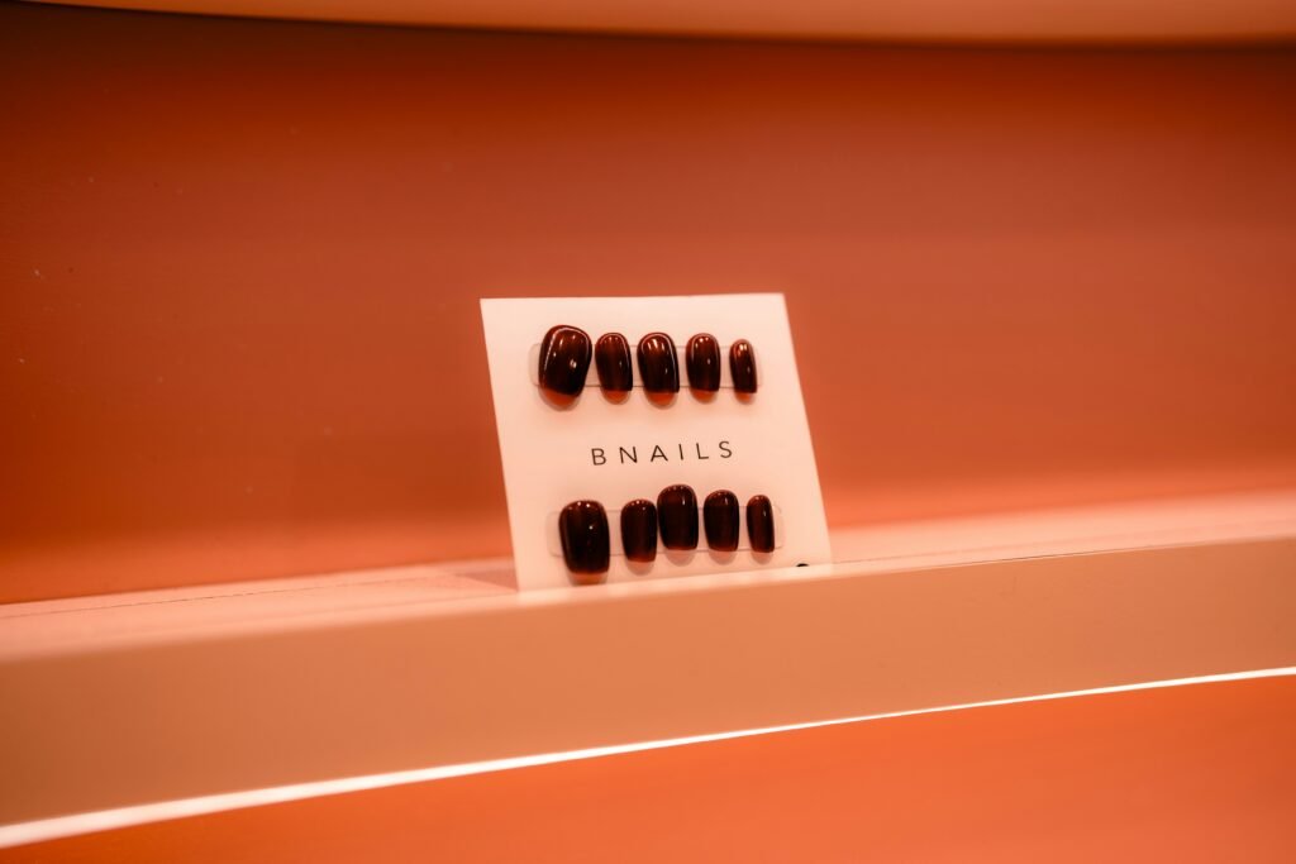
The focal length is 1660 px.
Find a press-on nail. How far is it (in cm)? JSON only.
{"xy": [563, 364], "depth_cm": 36.8}
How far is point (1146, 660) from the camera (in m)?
0.363
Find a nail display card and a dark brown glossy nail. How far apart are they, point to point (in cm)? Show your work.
Nail display card: at (652, 434), depth: about 37.5 cm
Dark brown glossy nail: at (585, 542), depth: about 35.6 cm
Gap in the image plane: about 2.7 cm
Depth gap = 37.5 - 35.6 = 1.9 cm
Straight-line distance = sqrt(gap in the image plane^2 + depth gap^2) = sqrt(2.7^2 + 1.9^2) = 3.3 cm
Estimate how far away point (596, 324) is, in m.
0.378
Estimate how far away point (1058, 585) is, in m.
0.359
